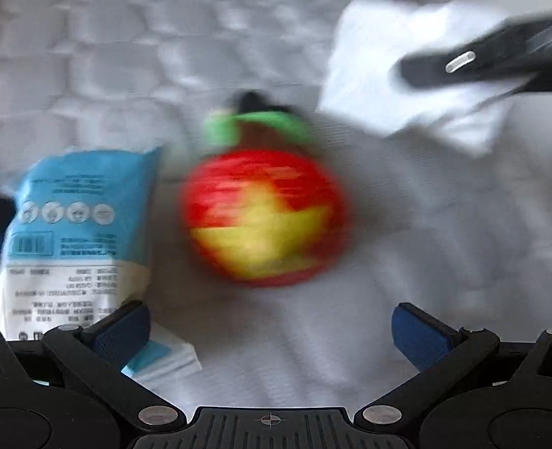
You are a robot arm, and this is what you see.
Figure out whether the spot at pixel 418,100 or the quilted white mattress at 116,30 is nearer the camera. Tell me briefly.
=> Closer: the spot at pixel 418,100
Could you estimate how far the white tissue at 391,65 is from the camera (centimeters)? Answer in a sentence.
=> The camera is 15.6 cm from the white tissue at 391,65.
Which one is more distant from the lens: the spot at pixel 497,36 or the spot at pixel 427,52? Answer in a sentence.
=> I'd go with the spot at pixel 427,52.
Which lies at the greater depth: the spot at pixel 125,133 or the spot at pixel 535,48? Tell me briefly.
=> The spot at pixel 125,133.
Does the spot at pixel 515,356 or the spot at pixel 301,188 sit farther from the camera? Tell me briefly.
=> The spot at pixel 301,188.
